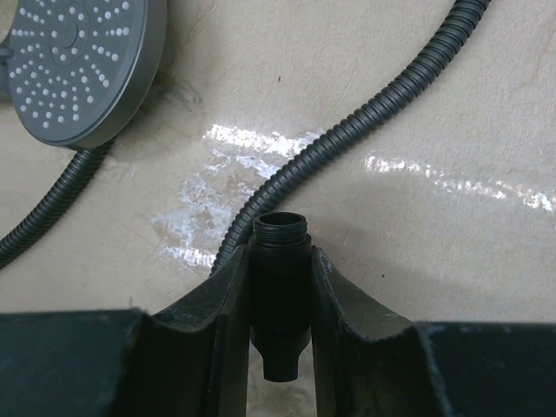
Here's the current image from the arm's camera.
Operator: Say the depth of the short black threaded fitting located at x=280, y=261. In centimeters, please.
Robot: 12.2
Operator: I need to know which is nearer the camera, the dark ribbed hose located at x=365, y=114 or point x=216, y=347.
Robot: point x=216, y=347
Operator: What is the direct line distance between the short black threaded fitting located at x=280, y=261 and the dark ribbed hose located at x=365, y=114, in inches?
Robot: 3.4
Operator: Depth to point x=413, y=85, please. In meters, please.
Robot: 0.157
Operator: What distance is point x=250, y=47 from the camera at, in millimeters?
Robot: 186
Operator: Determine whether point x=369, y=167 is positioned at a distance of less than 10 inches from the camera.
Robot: Yep.
